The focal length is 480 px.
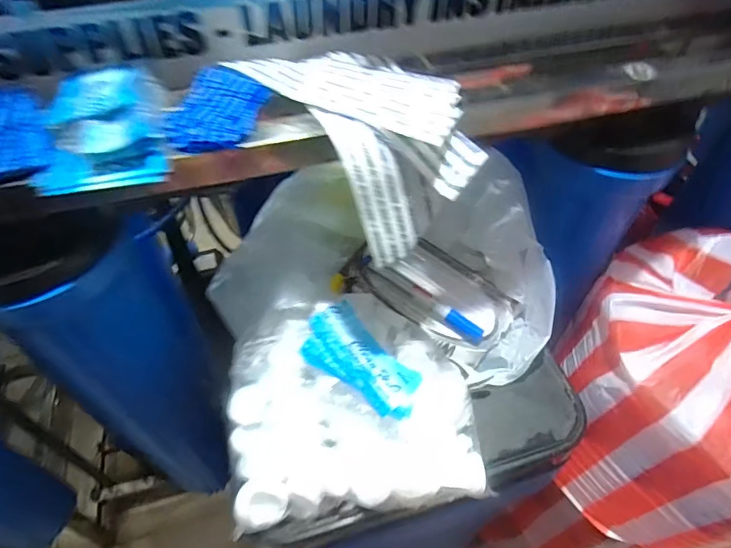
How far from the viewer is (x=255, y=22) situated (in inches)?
14.26

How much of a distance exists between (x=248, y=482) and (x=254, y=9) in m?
0.363

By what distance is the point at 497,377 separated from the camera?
456 mm

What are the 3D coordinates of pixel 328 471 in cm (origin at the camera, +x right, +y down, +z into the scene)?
(-3.0, 16.0, 38.7)

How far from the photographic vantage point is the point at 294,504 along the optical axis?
37.7 centimetres

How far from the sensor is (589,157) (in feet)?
1.331

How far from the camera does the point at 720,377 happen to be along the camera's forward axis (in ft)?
1.378

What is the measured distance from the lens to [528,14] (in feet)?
1.362

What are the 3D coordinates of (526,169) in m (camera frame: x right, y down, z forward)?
(0.161, -0.105, 0.480)

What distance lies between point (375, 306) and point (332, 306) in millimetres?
55

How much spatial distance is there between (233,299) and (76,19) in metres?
0.260

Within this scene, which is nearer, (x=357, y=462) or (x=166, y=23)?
(x=166, y=23)

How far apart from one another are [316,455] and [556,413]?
0.225 metres

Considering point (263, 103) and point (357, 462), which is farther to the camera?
point (357, 462)

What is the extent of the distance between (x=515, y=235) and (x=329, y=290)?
0.192 metres

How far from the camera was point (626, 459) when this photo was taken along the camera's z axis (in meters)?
0.470

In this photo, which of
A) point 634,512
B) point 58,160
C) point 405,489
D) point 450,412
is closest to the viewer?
point 58,160

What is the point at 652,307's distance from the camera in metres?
0.460

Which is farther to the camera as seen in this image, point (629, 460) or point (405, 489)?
point (629, 460)

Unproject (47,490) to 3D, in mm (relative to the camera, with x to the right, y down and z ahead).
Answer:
(-841, 574, 1264)

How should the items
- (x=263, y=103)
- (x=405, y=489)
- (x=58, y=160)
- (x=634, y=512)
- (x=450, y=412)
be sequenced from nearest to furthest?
(x=58, y=160) < (x=263, y=103) < (x=405, y=489) < (x=450, y=412) < (x=634, y=512)

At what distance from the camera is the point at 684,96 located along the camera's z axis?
375 mm

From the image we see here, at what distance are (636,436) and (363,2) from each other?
453mm
